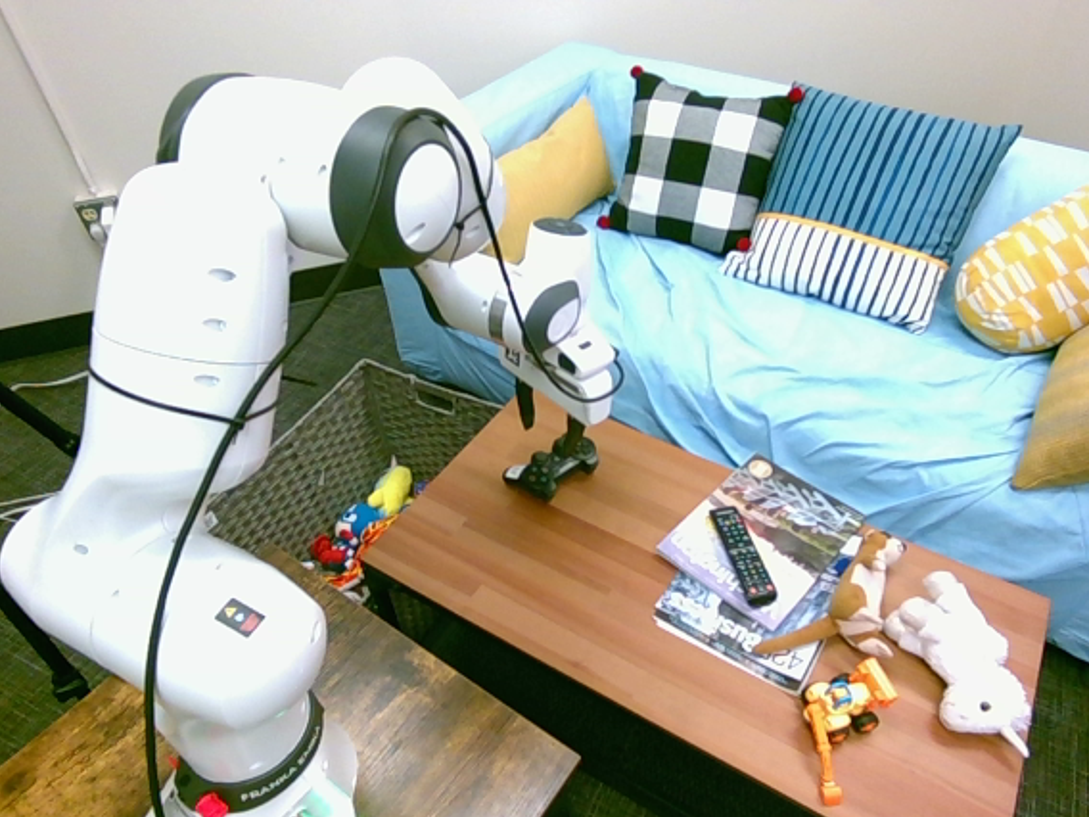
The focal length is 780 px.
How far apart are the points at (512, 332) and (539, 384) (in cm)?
20.4
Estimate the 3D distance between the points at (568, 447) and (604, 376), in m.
0.148
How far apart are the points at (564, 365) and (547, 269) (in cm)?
14.5
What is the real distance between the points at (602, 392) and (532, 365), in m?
0.123
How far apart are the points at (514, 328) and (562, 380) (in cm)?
17.7
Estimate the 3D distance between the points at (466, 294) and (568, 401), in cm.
22.9
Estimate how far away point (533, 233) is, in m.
0.940
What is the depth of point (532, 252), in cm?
93.0
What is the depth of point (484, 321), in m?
0.925
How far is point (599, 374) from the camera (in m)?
1.035
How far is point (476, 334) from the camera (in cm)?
95.1
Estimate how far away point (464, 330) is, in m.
0.956
